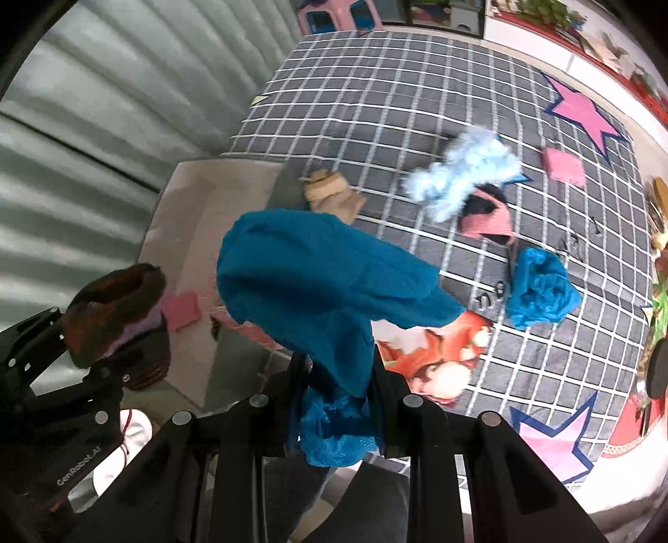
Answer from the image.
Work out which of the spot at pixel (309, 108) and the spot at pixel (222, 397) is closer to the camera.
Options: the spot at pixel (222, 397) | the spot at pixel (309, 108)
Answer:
the spot at pixel (222, 397)
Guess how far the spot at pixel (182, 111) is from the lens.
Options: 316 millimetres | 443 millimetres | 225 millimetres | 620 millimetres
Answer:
620 millimetres
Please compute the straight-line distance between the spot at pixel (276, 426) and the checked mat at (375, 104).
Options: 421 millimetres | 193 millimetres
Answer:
421 millimetres
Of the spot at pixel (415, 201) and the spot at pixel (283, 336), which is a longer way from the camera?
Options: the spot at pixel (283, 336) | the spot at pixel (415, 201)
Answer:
the spot at pixel (415, 201)
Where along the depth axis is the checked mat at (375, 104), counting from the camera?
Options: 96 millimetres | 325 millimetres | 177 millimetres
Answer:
325 millimetres
